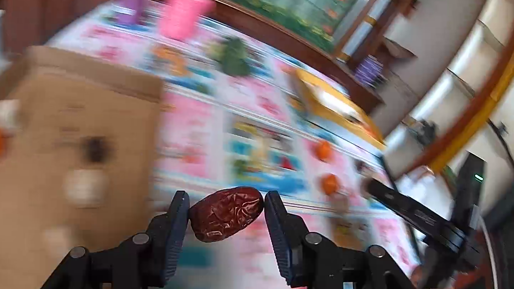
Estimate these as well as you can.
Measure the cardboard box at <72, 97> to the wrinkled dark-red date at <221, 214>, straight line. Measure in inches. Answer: It's about 9 inches.
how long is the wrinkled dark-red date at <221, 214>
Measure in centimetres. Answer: 4 centimetres or so.
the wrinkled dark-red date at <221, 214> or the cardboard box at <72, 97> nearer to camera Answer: It looks like the wrinkled dark-red date is nearer.
